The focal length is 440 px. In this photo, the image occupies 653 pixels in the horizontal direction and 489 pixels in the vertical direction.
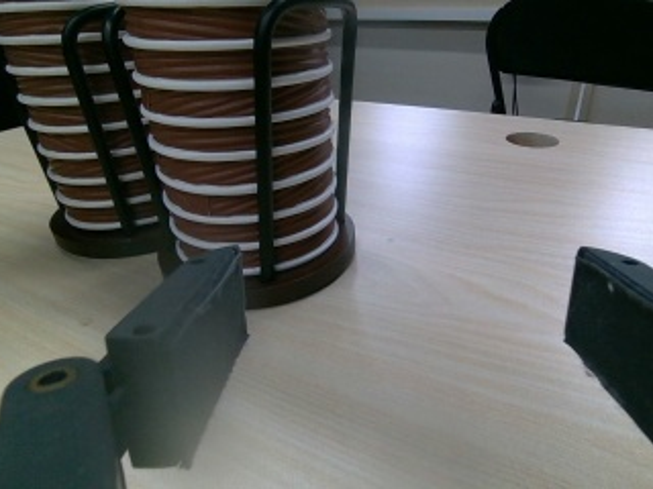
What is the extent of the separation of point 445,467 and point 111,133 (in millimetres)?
226

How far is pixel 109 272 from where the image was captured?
0.832 ft

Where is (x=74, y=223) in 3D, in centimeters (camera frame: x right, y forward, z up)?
(-14.7, 27.4, 1.3)

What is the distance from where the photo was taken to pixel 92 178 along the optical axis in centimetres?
25.3

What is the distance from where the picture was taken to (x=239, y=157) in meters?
0.185

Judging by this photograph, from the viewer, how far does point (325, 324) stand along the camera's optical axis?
0.202m

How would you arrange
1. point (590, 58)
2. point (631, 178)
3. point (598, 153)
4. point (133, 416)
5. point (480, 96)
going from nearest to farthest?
point (133, 416), point (631, 178), point (598, 153), point (590, 58), point (480, 96)

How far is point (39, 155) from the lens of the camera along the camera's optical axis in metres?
0.279

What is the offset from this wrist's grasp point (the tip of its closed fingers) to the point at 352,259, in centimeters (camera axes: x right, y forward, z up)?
(-0.4, 13.6, 0.0)

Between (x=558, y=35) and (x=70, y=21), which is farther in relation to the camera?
(x=558, y=35)

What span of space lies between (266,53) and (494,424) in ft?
0.510

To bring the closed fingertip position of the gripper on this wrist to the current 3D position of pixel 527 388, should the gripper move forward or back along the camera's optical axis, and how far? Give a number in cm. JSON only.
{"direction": "forward", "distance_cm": 5.1}

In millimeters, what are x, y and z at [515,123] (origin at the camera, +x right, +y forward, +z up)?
(205, 462, 131)

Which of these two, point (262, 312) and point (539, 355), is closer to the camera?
point (539, 355)

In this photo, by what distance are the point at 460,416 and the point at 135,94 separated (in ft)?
0.658

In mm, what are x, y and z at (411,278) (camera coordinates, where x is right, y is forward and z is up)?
(45, 230, -18)

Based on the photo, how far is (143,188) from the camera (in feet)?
0.862

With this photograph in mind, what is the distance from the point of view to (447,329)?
7.64 inches

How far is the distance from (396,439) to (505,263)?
12.7cm

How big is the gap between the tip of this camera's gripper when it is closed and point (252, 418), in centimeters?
8.7

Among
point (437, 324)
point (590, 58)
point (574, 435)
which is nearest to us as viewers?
point (574, 435)

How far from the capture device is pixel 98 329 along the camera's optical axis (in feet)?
0.695

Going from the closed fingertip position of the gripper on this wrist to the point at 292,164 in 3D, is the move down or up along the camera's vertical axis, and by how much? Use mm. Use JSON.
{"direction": "up", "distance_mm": 44}

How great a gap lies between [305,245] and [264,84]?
8.0 centimetres

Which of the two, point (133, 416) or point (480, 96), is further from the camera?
point (480, 96)

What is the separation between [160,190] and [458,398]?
17.1cm

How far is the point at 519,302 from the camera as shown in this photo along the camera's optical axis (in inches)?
8.12
